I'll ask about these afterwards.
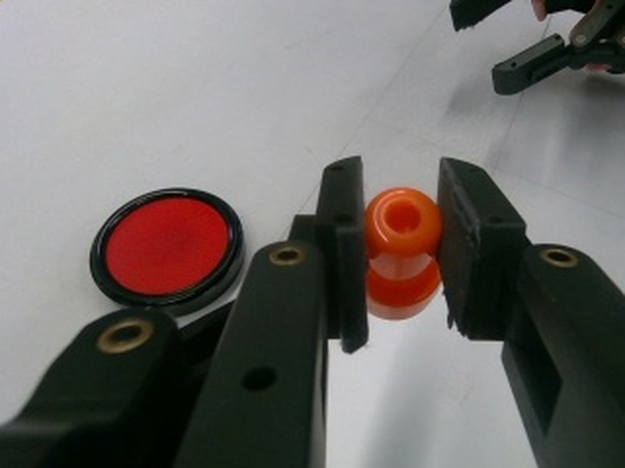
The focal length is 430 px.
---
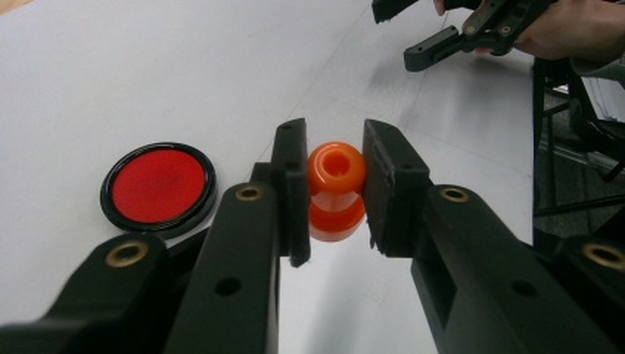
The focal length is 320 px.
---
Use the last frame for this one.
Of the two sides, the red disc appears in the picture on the left.
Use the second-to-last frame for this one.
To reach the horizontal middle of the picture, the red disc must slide right.
